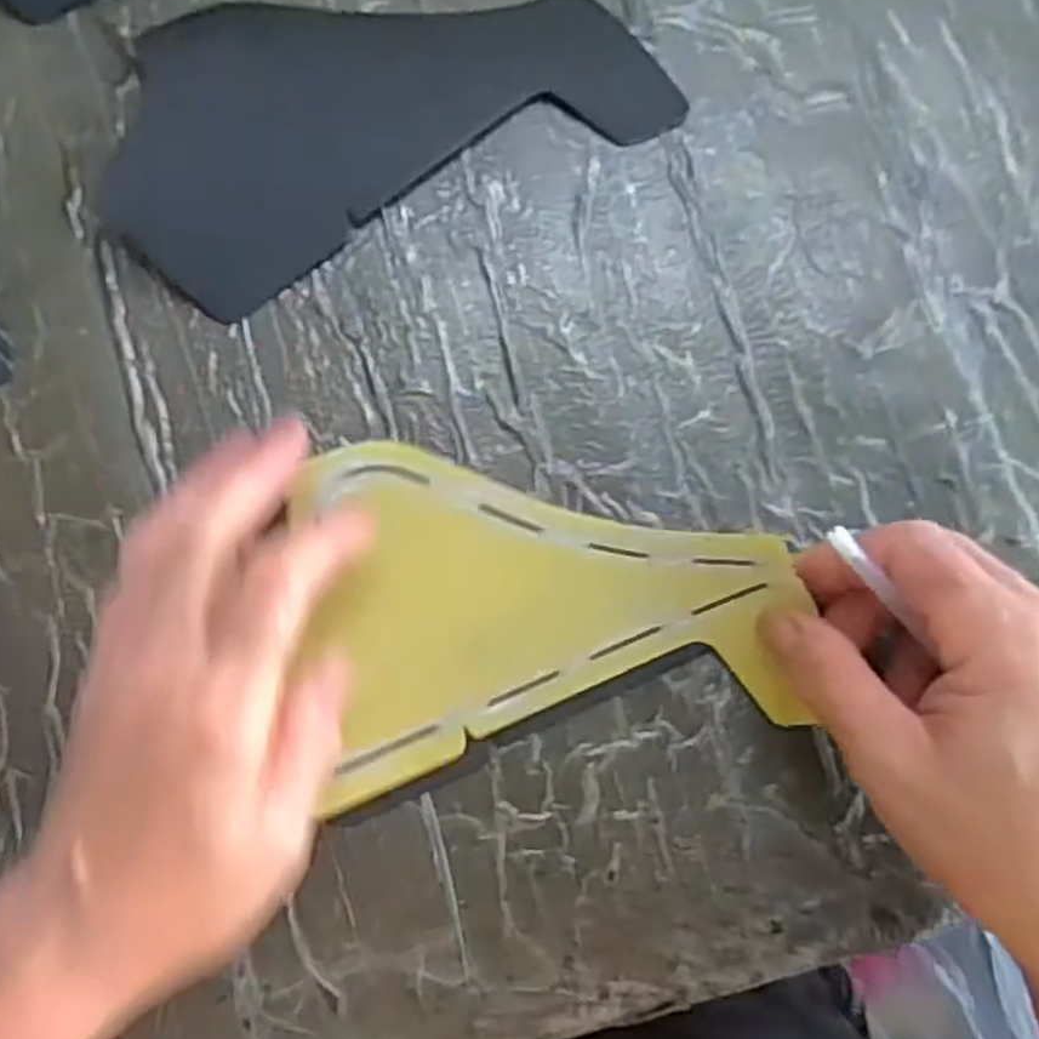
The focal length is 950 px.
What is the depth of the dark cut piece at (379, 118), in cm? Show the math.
Opposite edges: (101, 224), (602, 4)
Physical span: about 19.4 cm
Span in pixels = sqrt((602 - 101)^2 + (224 - 4)^2) = 547 px
Distance from the camera = focal length * physical span / span in pixels = 950 * 19.4 / 547 = 33.7 cm
